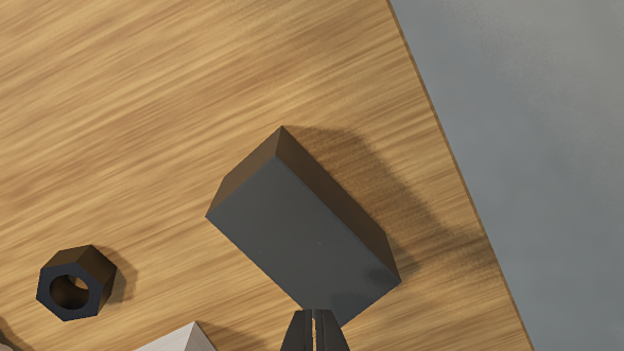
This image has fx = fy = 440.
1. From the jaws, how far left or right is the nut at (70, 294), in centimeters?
Left: 12.7 cm
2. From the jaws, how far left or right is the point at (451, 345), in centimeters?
Right: 7.9 cm
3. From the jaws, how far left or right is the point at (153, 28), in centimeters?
Left: 7.3 cm
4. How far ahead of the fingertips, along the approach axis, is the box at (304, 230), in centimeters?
3.1 cm
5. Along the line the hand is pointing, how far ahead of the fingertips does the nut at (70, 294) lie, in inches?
2.8 in
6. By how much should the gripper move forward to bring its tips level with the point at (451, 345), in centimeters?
7.6 cm
